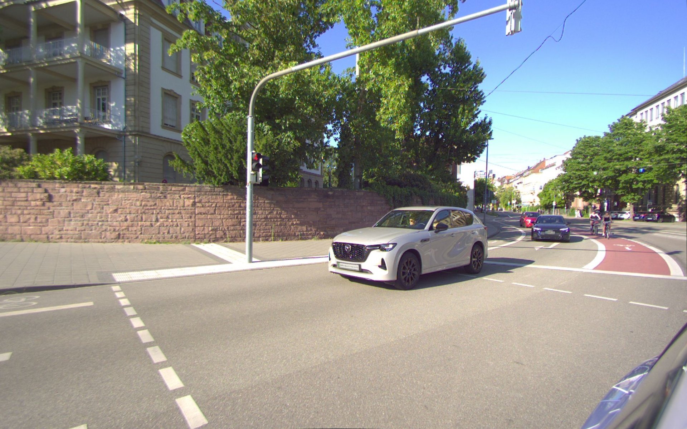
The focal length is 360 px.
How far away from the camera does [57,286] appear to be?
23.0 ft

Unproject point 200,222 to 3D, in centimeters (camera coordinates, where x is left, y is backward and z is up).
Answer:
(563, -1440, -49)

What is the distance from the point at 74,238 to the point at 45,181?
90.0 inches

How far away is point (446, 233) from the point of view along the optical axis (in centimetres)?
796

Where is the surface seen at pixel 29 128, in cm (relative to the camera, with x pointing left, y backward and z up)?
(2084, -2396, 534)

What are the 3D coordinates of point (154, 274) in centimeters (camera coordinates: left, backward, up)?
(437, -840, -145)

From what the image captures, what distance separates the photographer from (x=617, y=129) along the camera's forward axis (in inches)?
2134

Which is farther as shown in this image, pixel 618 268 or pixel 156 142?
pixel 156 142

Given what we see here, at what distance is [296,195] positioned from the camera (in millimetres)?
15935

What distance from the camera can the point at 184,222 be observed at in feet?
46.7

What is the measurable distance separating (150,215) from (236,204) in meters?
3.27

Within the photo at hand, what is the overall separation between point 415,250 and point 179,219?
10.5m

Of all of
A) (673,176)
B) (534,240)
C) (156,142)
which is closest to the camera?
(534,240)

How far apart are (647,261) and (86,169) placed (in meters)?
19.9

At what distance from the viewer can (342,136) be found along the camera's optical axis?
1699 centimetres

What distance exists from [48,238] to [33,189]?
180 cm

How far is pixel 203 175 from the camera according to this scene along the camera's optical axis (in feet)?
47.5

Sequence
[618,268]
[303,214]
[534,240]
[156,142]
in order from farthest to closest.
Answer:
[156,142]
[534,240]
[303,214]
[618,268]

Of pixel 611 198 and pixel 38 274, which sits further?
pixel 611 198

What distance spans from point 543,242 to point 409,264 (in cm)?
1343

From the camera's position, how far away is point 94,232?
13.4 meters

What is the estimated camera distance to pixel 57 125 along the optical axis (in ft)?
75.9

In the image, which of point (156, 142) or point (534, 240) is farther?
point (156, 142)
